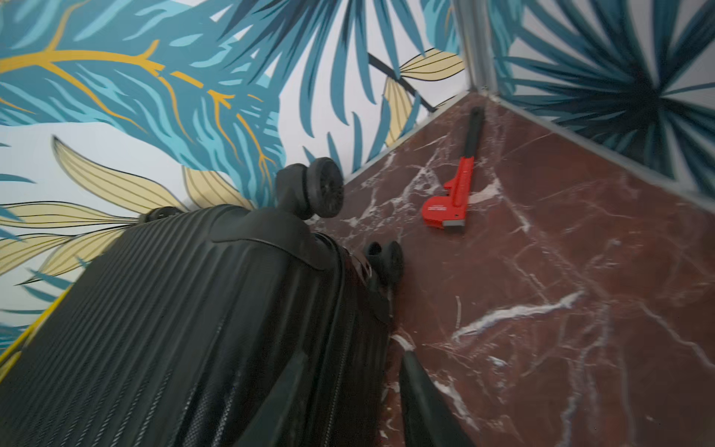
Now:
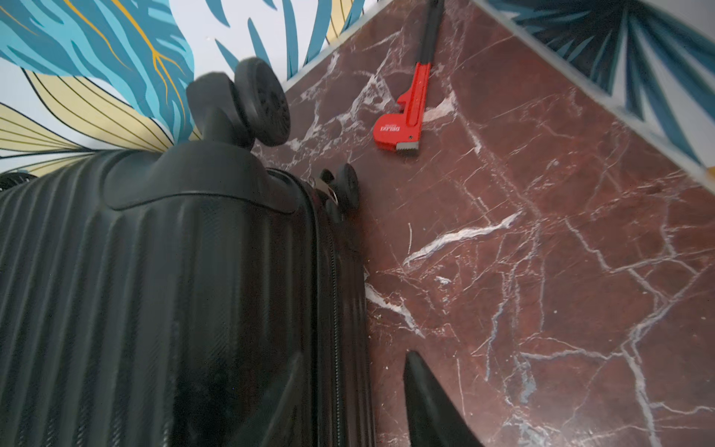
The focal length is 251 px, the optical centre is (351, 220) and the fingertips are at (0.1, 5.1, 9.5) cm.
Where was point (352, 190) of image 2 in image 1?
[393, 262]
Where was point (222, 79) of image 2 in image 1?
[298, 168]
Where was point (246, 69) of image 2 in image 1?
[316, 165]
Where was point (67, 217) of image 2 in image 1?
[187, 241]
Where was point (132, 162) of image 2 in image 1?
[232, 214]
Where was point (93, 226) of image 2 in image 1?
[198, 249]
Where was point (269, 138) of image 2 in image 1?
[322, 213]
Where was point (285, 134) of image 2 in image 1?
[335, 210]
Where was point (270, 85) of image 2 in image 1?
[331, 175]
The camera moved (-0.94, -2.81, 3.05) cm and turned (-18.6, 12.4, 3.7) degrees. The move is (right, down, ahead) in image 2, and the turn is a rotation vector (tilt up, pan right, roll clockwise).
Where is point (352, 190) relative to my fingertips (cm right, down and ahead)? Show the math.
Match in image 1: (393, 262)
Lens distortion: small, but non-square pixels can throw off triangulation
Depth ≈ 29.5 cm
Right of the camera ≈ 0.0 cm
Down from the camera ≈ -3.4 cm
Offset = (right, down, depth) - fingertips = (0.0, -3.4, 29.5) - (0.1, 5.1, 9.5) = (-0.1, -8.5, 20.0) cm
Is that point where the fingertips would close? no
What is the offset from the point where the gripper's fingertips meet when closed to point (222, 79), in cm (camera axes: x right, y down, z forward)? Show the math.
Match in image 1: (298, 168)
Lens distortion: small, but non-square pixels can throw off triangulation
Depth ≈ 14.6 cm
Right of the camera ≈ -7.6 cm
Down from the camera ≈ -7.7 cm
Offset = (right, down, depth) - fingertips = (-7.6, -7.7, 14.6) - (0.1, 5.1, 9.5) = (-7.7, -12.8, 5.1) cm
Is that point where the fingertips would close? no
